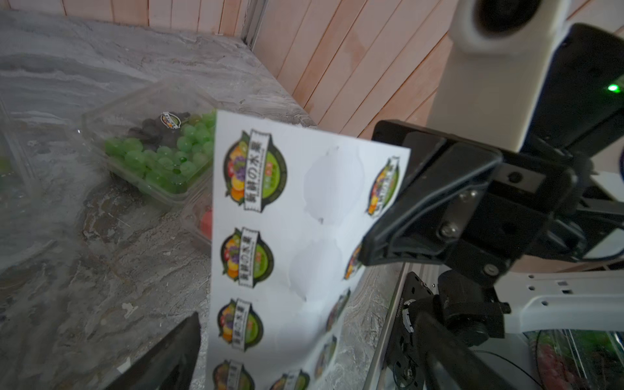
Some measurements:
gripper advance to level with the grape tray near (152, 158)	18.2 cm
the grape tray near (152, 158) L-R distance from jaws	Left: 17.7 cm
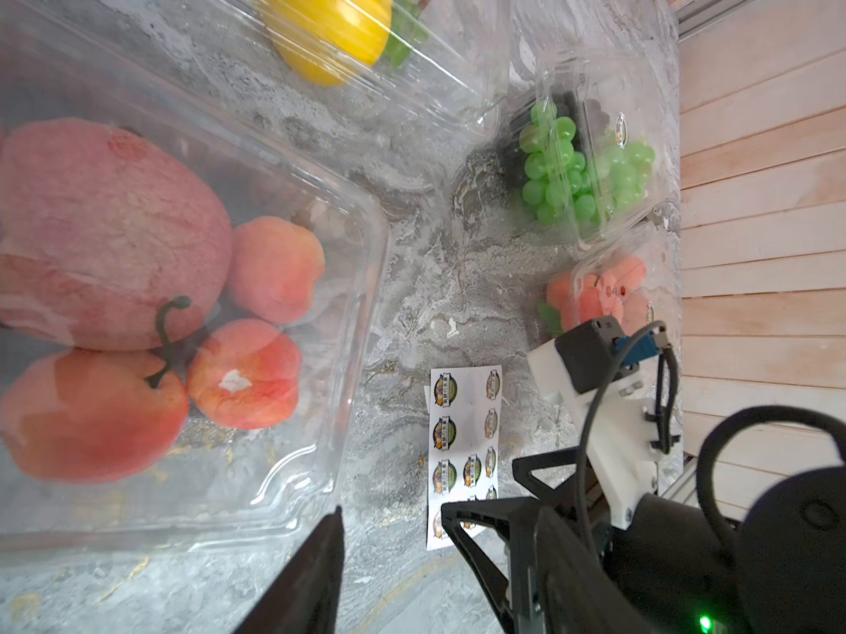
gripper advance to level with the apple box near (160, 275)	4.3 cm
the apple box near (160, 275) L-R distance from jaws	Left: 8.6 cm
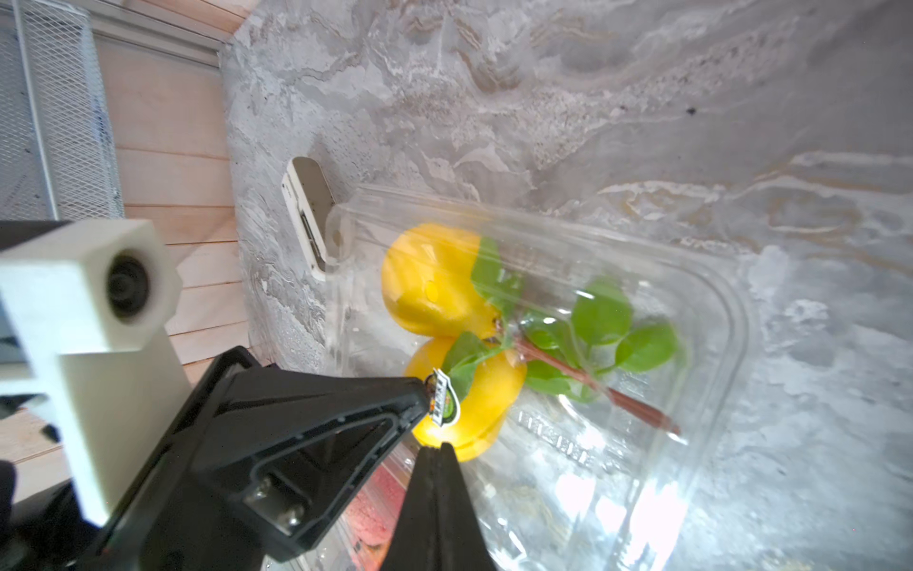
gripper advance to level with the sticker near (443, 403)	2.9 cm
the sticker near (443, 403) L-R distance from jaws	Right: 0.1 cm
